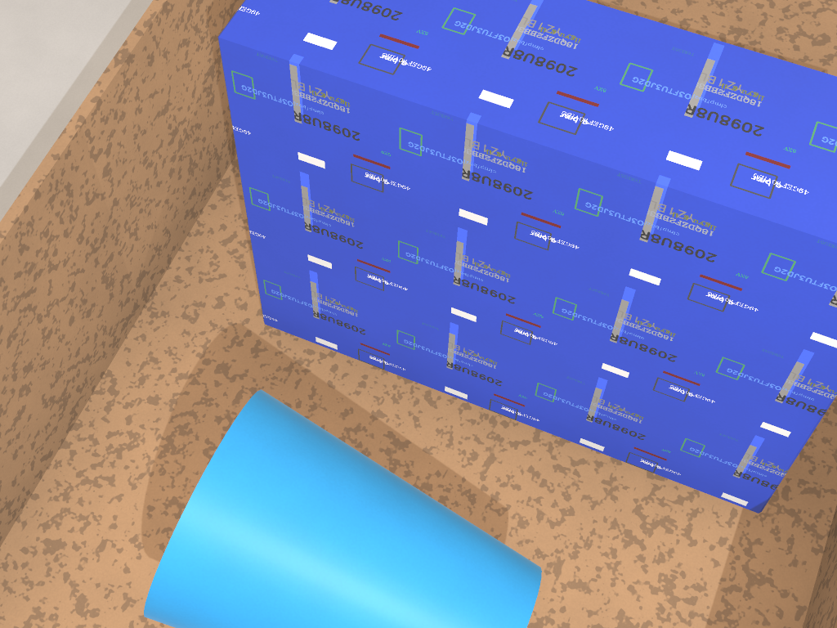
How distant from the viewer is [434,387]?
1.571 feet

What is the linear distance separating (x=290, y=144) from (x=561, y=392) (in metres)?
0.138

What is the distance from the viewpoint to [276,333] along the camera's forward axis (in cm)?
50.0

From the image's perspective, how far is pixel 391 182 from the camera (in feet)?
1.256

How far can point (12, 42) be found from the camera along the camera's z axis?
0.580 m

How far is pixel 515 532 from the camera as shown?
0.458m

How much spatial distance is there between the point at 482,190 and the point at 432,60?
4.2 centimetres

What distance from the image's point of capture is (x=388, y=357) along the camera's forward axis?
18.70 inches

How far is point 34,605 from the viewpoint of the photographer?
17.67 inches

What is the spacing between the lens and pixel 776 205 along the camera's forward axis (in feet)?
1.082

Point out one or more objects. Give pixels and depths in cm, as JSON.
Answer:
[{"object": "cup", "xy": [327, 542], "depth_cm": 36.1}]

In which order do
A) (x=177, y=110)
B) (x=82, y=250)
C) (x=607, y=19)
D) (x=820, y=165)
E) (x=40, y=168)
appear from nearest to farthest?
(x=820, y=165) → (x=607, y=19) → (x=40, y=168) → (x=82, y=250) → (x=177, y=110)

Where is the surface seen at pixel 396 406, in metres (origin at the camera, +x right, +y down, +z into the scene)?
(-0.009, 0.038, 0.484)

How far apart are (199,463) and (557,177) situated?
205 mm

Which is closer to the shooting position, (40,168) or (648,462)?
(40,168)

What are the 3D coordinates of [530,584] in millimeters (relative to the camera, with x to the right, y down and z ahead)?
(36, 86, 379)

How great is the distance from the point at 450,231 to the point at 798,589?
19.3 centimetres

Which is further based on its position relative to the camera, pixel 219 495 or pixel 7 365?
pixel 7 365
